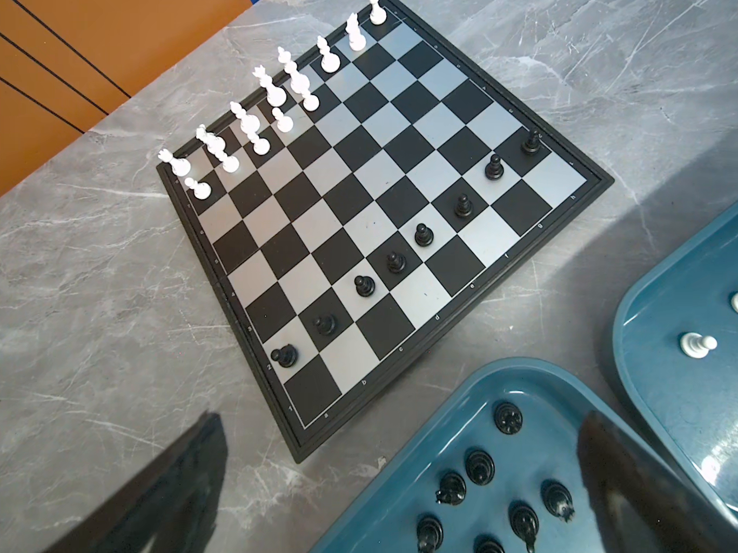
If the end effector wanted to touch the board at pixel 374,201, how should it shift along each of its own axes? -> Left 22 millimetres, then down 39 millimetres, then forward 240 millimetres
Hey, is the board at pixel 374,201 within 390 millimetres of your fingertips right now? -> Yes
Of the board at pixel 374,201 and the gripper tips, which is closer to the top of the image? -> The board at pixel 374,201
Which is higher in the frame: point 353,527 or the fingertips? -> The fingertips
